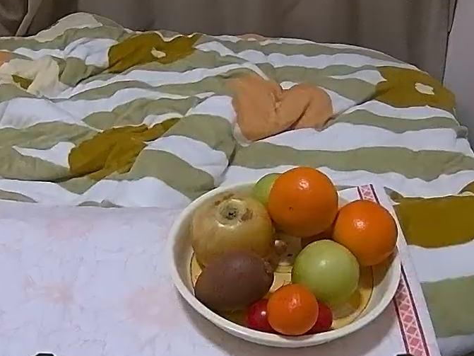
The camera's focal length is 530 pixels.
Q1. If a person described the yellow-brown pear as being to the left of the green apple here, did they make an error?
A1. no

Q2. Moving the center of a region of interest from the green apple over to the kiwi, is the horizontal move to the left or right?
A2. left

